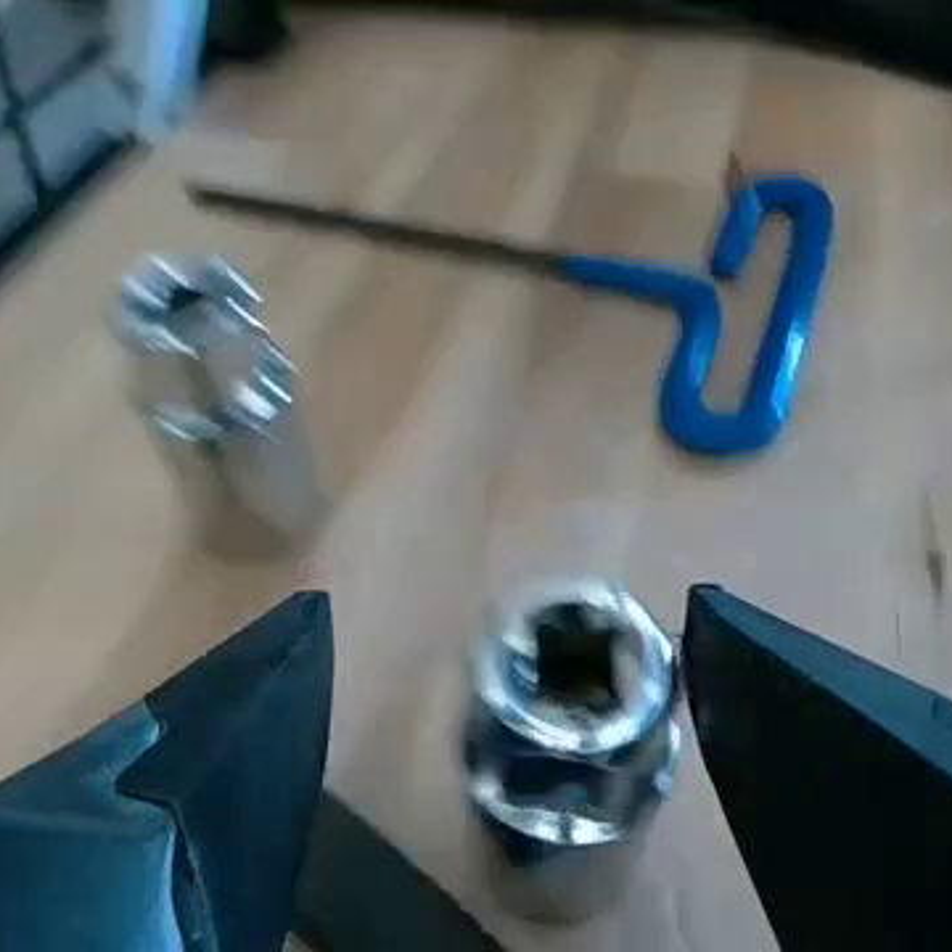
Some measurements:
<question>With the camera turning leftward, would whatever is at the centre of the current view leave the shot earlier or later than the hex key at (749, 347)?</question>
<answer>later</answer>
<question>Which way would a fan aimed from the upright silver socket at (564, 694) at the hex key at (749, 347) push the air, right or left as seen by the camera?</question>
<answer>right</answer>
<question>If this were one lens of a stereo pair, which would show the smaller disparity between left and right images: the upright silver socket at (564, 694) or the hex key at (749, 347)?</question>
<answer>the hex key</answer>
